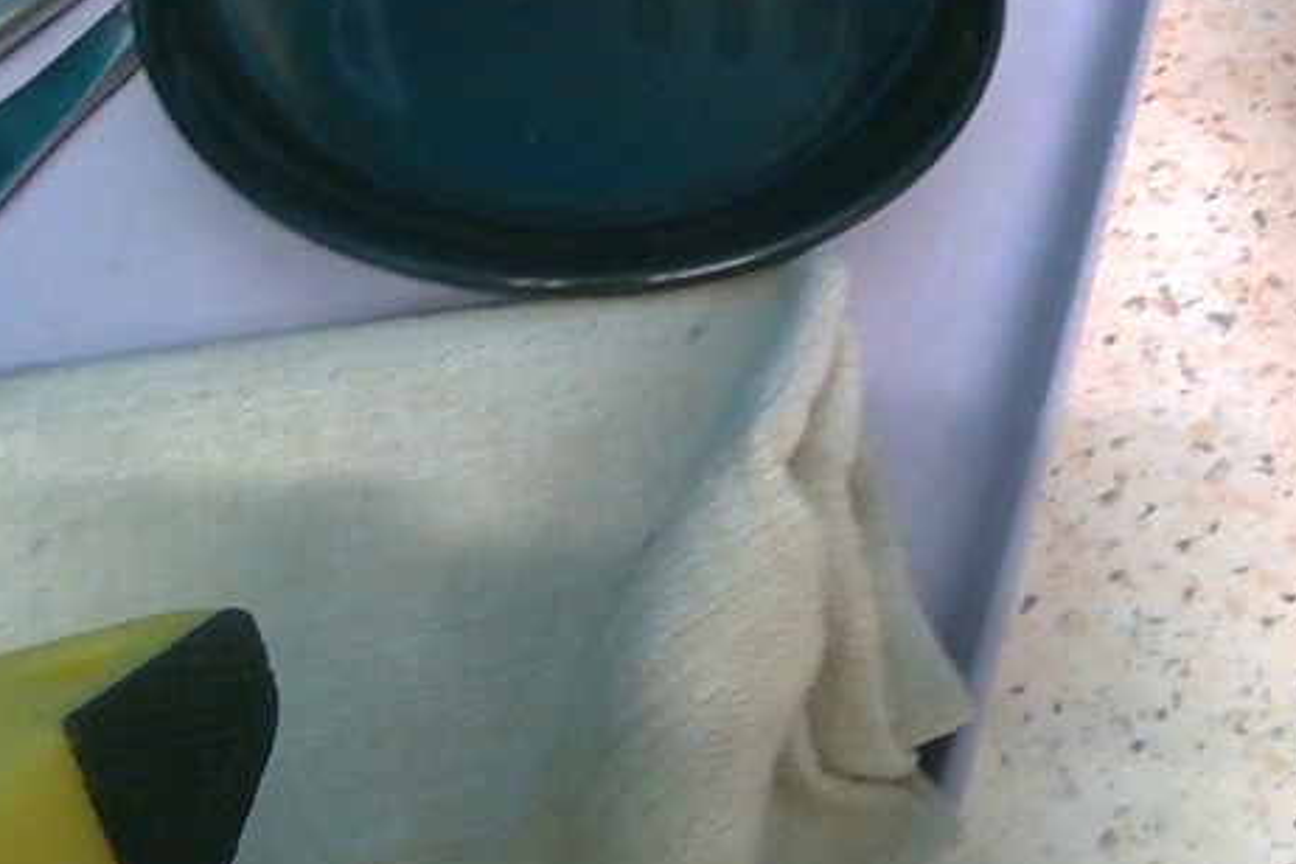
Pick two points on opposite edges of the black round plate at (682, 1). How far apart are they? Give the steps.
Real span ≈ 14.6 cm
Edge pixels: (130, 1), (1002, 1)
Span in the image = 1002 - 130 = 872 px
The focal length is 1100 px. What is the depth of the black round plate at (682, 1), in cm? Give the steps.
Depth = focal length × real span / span in the image = 1100 × 14.6 / 872 = 18.4 cm
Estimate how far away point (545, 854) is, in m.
0.099
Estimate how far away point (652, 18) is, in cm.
19.5
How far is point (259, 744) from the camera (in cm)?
9.2
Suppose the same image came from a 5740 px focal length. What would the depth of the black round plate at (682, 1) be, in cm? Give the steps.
Depth = focal length × real span / span in the image = 5740 × 14.6 / 872 = 96.1 cm
